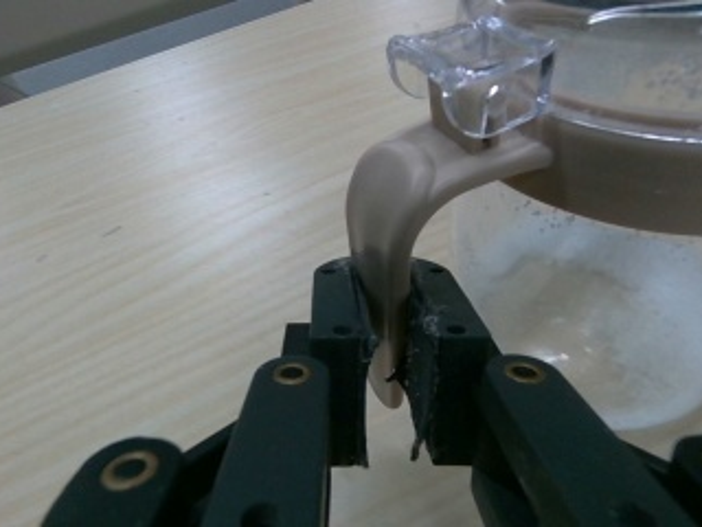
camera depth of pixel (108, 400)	0.15 metres
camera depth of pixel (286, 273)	0.18 metres
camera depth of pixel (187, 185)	0.22 metres
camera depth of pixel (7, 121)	0.29 metres
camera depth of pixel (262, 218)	0.20 metres
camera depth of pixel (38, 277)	0.19 metres
